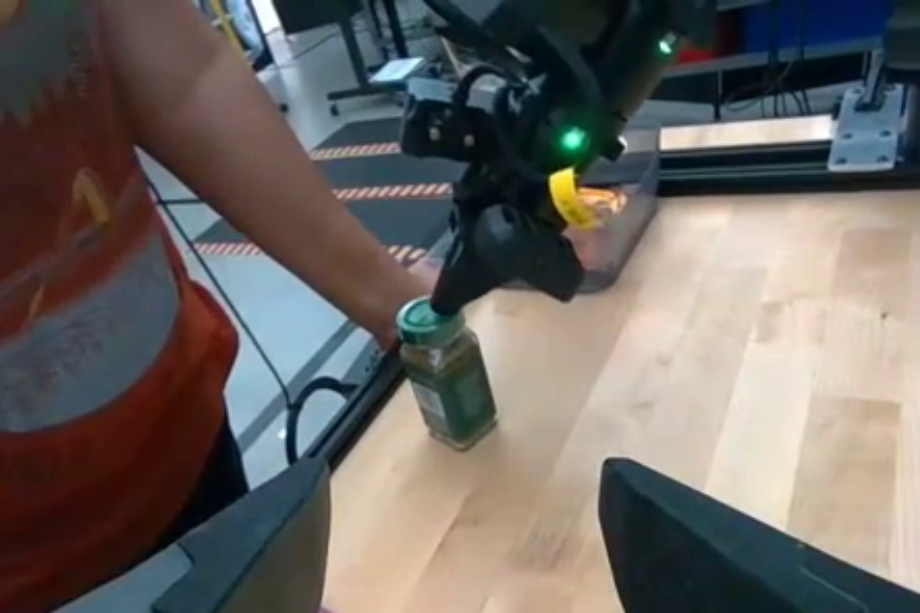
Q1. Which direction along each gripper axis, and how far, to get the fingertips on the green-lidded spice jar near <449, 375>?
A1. right: 23 mm, then down: 102 mm, then forward: 349 mm

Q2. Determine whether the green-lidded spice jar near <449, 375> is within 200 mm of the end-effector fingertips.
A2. no

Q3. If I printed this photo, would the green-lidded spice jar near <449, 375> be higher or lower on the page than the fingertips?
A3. higher

